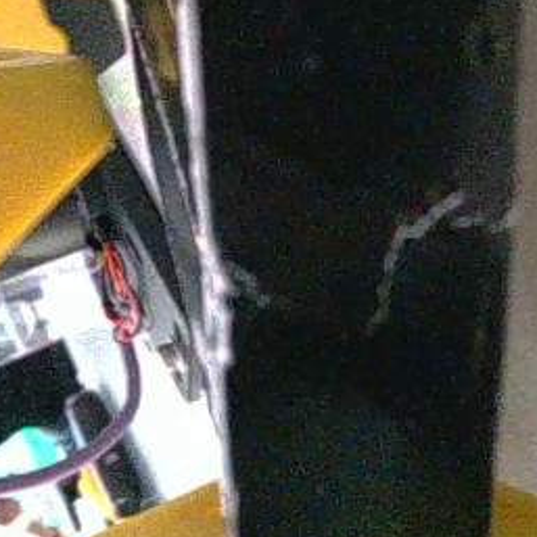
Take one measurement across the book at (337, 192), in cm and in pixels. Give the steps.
Physical size ≈ 1.6 cm
Opposite edges: (212, 192), (510, 192)
Apparent size = 510 − 212 = 298 px
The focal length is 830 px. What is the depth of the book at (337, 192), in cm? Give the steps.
Depth = focal length × physical size ÷ apparent size = 830 × 1.6 ÷ 298 = 4.5 cm
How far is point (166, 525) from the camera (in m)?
0.076
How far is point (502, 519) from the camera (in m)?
0.077
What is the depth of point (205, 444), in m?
0.356
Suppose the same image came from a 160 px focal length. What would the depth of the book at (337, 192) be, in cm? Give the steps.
Depth = focal length × physical size ÷ apparent size = 160 × 1.6 ÷ 298 = 0.9 cm
